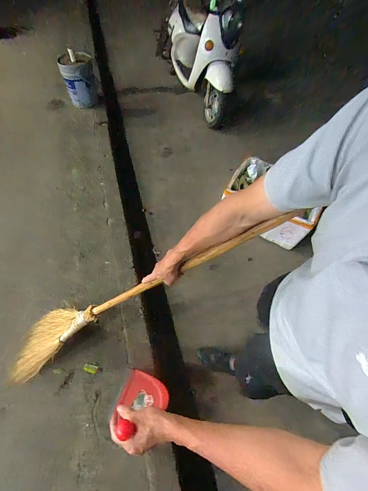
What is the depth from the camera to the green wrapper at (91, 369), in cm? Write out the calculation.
Opposite edges: (83, 368), (101, 369)
Actual size across the view ≈ 9.3 cm
Size in pixels = √((101 − 83)² + (369 − 368)²) = 18 px
Focal length ≈ 230 px
Depth = focal length × actual size / size in pixels = 230 × 9.3 / 18 = 118.8 cm
